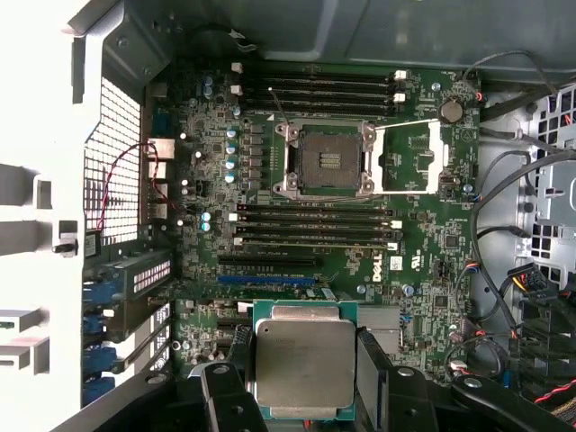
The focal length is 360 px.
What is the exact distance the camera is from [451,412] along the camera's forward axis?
3.95 inches

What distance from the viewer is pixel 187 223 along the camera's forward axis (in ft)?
1.10

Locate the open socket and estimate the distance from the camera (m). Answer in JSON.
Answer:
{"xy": [326, 160], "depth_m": 0.335}

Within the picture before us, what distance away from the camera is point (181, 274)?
1.108ft

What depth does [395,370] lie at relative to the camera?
110 millimetres

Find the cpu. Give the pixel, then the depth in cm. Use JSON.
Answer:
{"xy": [304, 365], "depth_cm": 15.0}

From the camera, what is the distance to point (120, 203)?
0.863 feet

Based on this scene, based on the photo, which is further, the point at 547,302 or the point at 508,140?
the point at 508,140

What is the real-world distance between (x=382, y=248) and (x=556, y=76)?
23.7 cm

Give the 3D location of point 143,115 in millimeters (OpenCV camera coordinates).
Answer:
(-120, -90, 299)

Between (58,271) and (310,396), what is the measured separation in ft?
0.47

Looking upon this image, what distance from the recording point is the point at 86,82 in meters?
0.20

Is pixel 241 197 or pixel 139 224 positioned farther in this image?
pixel 241 197

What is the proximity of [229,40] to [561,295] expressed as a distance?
13.13 inches

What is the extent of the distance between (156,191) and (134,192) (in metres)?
0.03

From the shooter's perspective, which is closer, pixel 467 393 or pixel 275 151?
pixel 467 393

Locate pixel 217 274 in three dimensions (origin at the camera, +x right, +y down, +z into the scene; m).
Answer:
(-0.065, 0.049, 0.338)

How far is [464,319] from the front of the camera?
1.100 ft

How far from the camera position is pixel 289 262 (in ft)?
1.10
